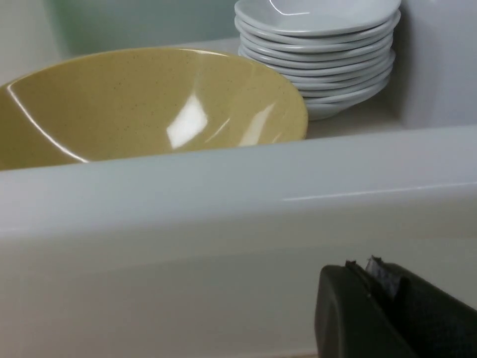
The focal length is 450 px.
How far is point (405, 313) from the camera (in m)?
0.092
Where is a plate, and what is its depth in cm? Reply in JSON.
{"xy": [300, 18], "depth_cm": 42.3}
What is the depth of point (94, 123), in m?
0.355
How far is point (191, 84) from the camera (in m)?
0.362
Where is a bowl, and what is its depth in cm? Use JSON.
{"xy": [139, 102], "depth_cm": 36.6}
